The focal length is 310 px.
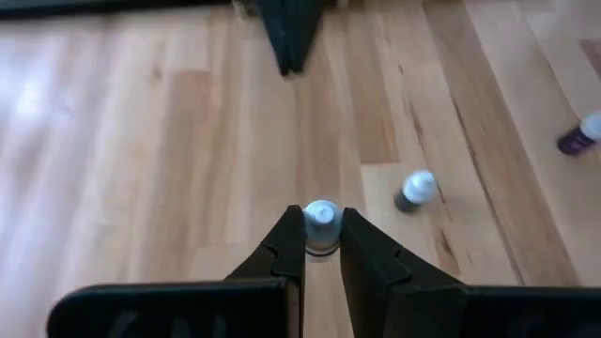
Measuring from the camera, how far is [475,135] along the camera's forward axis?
247 mm

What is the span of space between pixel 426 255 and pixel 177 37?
1.001 ft

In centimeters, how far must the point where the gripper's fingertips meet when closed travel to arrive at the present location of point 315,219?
1.6

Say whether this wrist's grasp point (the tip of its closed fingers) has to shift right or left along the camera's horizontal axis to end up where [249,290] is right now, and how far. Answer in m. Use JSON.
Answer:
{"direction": "left", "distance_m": 0.016}

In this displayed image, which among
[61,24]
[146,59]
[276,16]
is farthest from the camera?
[61,24]

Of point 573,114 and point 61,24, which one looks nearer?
point 573,114

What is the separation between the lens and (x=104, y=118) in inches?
10.62

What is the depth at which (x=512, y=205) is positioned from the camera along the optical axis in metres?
0.222

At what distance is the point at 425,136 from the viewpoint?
0.248 meters

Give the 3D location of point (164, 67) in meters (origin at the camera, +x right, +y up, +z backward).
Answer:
(-0.133, 0.101, -0.291)

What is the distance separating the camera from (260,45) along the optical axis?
298 millimetres

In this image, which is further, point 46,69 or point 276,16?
point 46,69

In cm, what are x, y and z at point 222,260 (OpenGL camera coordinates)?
(-5.7, -6.3, -21.5)

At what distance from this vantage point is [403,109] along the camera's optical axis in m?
0.260

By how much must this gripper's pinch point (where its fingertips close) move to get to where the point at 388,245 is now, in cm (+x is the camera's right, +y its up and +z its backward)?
(1.1, 0.0, 3.3)

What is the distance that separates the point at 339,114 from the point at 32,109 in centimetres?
28.1

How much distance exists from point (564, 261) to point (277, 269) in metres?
0.236

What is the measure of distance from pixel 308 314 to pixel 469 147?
0.583 ft

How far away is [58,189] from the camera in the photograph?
24.3cm

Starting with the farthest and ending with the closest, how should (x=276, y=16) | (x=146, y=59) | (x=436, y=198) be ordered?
(x=146, y=59)
(x=436, y=198)
(x=276, y=16)

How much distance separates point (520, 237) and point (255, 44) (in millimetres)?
277

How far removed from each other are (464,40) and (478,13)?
4.3cm

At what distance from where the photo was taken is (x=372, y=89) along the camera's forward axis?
27.0 centimetres

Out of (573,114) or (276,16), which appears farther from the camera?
(573,114)

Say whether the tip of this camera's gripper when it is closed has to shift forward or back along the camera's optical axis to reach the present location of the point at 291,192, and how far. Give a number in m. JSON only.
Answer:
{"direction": "forward", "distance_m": 0.124}

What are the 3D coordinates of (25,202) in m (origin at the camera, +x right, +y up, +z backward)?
(-0.220, -0.024, -0.239)

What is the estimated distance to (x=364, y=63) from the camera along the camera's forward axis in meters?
0.283
